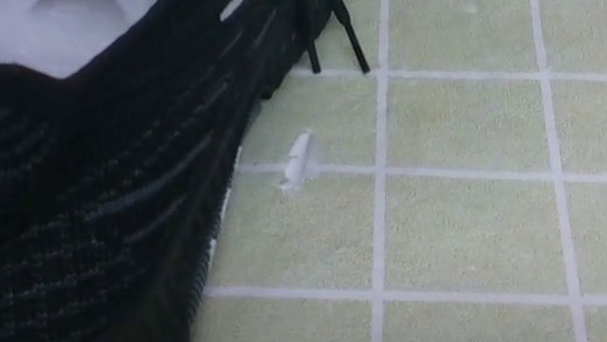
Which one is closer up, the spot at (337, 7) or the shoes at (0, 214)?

the shoes at (0, 214)

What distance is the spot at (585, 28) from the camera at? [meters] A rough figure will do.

0.32 meters

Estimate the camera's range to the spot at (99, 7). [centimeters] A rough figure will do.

28 centimeters

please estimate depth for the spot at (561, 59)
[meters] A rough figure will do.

0.31 meters

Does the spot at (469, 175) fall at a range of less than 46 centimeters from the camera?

yes

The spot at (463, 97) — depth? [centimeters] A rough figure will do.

31 centimeters

